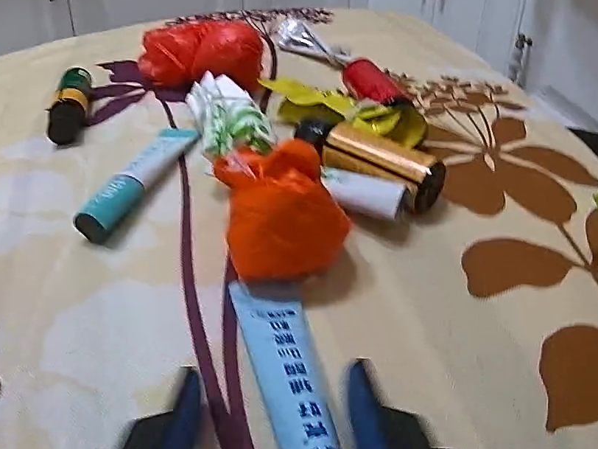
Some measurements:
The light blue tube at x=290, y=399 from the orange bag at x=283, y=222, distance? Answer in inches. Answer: approximately 2in
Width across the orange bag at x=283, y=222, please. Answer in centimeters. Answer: approximately 4cm
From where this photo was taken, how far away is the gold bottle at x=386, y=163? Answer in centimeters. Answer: approximately 18cm
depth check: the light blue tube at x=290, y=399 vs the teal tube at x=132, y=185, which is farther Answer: the teal tube
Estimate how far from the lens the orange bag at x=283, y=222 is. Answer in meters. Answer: approximately 0.14m
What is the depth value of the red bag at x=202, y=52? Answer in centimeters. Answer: approximately 25cm
